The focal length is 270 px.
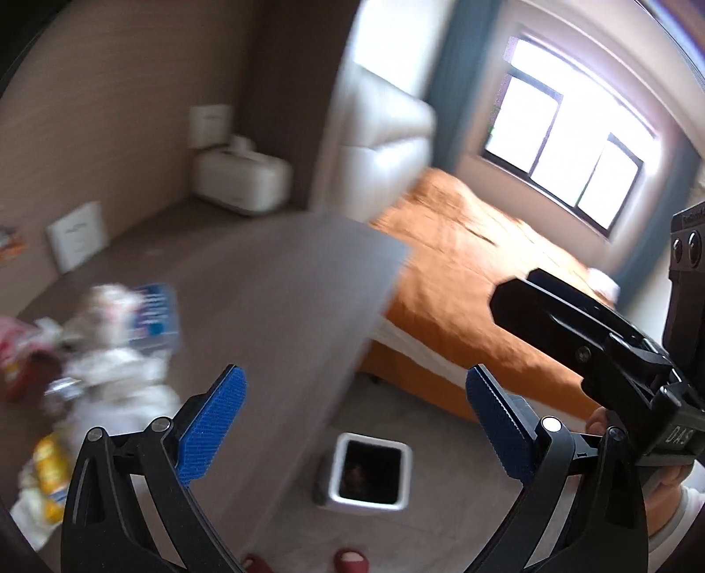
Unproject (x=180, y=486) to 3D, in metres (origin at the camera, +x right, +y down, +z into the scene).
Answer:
(-0.042, 0.046, 0.043)

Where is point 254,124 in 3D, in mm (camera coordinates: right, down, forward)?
(-195, -337, 433)

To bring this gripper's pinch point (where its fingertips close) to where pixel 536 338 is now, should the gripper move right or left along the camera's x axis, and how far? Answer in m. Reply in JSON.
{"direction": "right", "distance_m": 0.060}

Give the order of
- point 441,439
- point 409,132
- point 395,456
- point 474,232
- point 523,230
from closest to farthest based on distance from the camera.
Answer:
point 395,456
point 441,439
point 409,132
point 474,232
point 523,230

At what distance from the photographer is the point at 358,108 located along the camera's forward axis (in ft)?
1.951

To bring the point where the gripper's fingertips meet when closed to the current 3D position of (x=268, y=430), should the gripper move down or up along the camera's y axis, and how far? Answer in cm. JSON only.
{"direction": "down", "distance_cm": 8.1}

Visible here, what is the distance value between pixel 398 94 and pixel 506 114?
1.606 meters

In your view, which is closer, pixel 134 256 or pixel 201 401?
pixel 201 401

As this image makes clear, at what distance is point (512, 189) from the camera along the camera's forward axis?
1.977m

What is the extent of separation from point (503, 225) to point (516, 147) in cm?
96.3

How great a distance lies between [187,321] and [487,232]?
5.143 ft

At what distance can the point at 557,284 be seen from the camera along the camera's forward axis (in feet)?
0.460

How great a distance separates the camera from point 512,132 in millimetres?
1773

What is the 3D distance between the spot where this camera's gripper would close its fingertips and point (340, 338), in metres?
0.173

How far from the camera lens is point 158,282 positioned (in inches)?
11.14

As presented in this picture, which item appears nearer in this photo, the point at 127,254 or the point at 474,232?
the point at 127,254

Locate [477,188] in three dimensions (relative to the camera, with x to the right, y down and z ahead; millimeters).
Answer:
(1115, -952, 2110)

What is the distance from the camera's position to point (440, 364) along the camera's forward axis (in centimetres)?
81.1

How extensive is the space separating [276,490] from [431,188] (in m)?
1.696

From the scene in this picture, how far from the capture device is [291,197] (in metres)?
0.499

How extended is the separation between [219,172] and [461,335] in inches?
30.24

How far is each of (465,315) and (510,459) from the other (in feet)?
2.704

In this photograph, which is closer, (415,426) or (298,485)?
(298,485)

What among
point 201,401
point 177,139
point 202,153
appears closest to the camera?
point 201,401

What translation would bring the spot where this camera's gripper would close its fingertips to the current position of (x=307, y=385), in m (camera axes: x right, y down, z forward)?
(-0.044, 0.052, 0.118)

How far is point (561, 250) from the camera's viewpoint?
69.55 inches

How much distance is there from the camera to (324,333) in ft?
0.987
